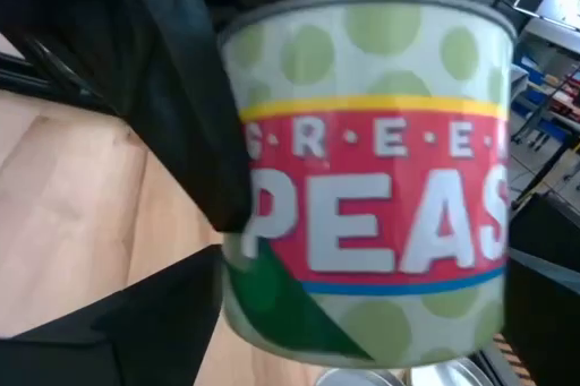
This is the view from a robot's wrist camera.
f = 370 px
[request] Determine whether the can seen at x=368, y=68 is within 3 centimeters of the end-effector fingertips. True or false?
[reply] False
